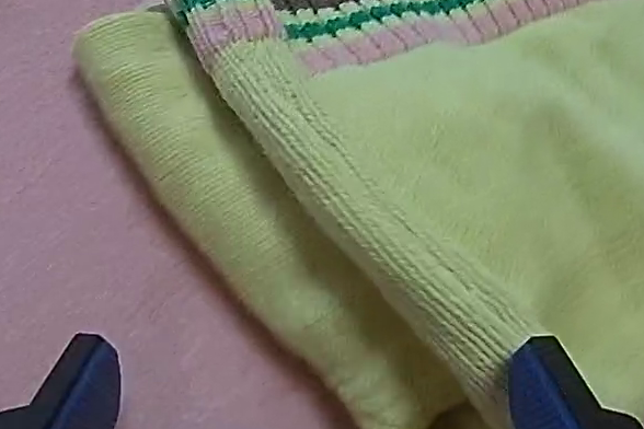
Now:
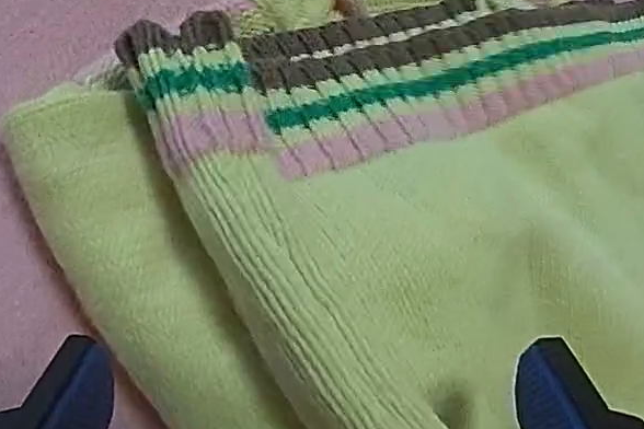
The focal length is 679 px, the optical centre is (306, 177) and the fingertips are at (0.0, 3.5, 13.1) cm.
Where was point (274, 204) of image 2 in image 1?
[291, 82]
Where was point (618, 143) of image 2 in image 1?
[630, 50]
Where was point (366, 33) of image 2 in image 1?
out of view
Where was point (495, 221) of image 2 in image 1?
[516, 108]
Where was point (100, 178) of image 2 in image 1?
[154, 75]
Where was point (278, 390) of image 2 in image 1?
[324, 235]
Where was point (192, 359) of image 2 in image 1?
[245, 217]
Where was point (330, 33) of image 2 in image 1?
out of view
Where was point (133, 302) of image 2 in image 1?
[193, 170]
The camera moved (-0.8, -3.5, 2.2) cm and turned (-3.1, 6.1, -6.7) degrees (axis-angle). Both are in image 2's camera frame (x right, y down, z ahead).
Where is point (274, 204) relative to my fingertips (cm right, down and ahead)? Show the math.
In image 1: (291, 82)
Lens distortion: small
With the camera's turn undone = (291, 82) rotated by (3.1, -6.1, 6.7) degrees = (232, 38)
Shift in y = 38 − 204 = -166 px
Pixels from centre = 38 − 177 = -139 px
Depth = (focal length × move down − pixels from centre × move ahead) ÷ shift = (679 × (-3.5) − (-139) × 2.2) ÷ (-166) = (-2376.5 − (-305.8)) ÷ (-166) = -2070.7 ÷ (-166) = 12.5 cm
Right of the camera = (x − centre x) × depth ÷ focal length = (274 − 306) × 12.5 ÷ 679 = -0.6 cm
Down from the camera = (y − centre y) × depth ÷ focal length = (204 − 177) × 12.5 ÷ 679 = 0.5 cm
Offset = (right, down, depth) − fingertips = (-0.6, 0.5, 12.5) − (0.0, 3.5, 13.1) = (-0.6, -3.0, -0.6) cm
Is that point where the fingertips would close? no
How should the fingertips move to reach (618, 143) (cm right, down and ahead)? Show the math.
In image 1: (630, 50)
Lens distortion: significant, but it mostly cancels in the depth
With the camera's turn undone = (630, 50) rotated by (3.1, -6.1, 6.7) degrees = (562, 52)
Shift in y = 52 − 143 = -91 px
Pixels from centre = 52 − 177 = -125 px
Depth = (focal length × move down − pixels from centre × move ahead) ÷ shift = (679 × (-3.5) − (-125) × 2.2) ÷ (-91) = (-2376.5 − (-275)) ÷ (-91) = -2101.5 ÷ (-91) = 23.1 cm
Right of the camera ≈ 11.5 cm
Down from the camera ≈ -1.2 cm
Offset = (right, down, depth) − fingertips = (11.5, -1.2, 23.1) − (0.0, 3.5, 13.1) = (11.5, -4.7, 10.0) cm
Is that point where the fingertips would close? no
